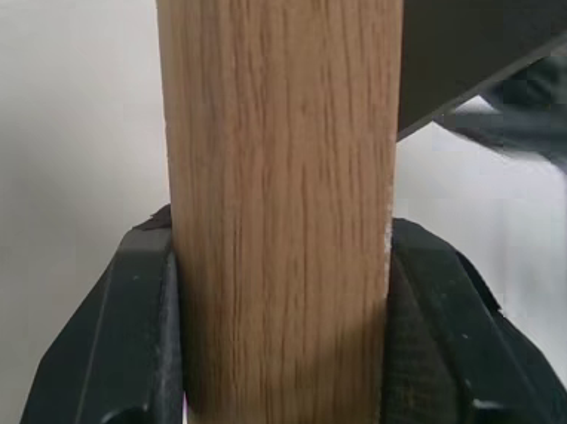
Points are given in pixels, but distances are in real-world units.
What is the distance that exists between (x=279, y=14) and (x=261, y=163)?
0.058 feet

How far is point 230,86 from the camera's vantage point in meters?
0.07

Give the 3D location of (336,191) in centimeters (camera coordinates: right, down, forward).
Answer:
(0.6, -0.2, 7.2)

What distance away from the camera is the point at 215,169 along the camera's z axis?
0.234 feet

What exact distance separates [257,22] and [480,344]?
43mm

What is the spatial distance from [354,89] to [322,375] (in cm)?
3.7

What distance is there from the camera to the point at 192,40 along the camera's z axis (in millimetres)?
69

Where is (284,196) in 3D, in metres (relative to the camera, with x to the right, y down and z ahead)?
(0.000, -0.002, 0.071)

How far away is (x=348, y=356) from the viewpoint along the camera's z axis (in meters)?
0.08

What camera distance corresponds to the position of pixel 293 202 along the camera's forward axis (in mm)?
71

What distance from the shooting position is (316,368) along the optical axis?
78 mm

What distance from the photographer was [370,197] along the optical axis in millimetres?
74

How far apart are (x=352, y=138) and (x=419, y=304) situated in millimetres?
21

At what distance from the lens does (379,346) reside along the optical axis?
0.258 feet

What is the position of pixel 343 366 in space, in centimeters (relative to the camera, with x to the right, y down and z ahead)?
(0.8, 2.0, 7.9)

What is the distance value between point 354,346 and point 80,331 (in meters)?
0.03

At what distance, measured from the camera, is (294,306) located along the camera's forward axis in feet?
0.24
